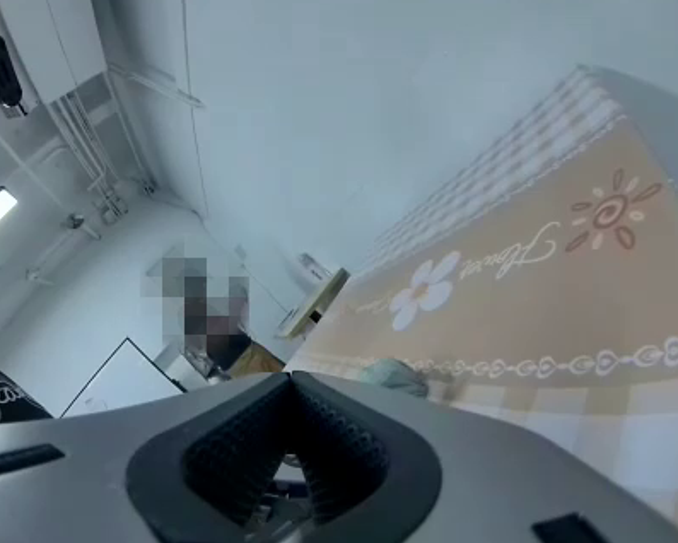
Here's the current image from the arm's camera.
Query: Which has the lower depth value, pixel 465,299 or pixel 345,243? Answer in a sentence.
Result: Checking pixel 465,299 against pixel 345,243, the one with less depth is pixel 465,299.
Query: distance between pixel 379,323 and pixel 465,299? Tell me briefly.
Result: As the crow flies, pixel 379,323 to pixel 465,299 is 224 mm.
Query: Please report the distance between the lens and pixel 480,330. Tell me briefly.
Result: The depth at pixel 480,330 is 293 mm.
Query: For this photo, is pixel 332,171 or pixel 57,173 closer to the camera? Answer in a sentence.
Result: Comparing how far pixel 332,171 and pixel 57,173 are from the camera, the nearer is pixel 332,171.
Query: Is pixel 379,323 less than 1000 mm away from where the picture was taken? Answer yes or no.
Result: Yes.
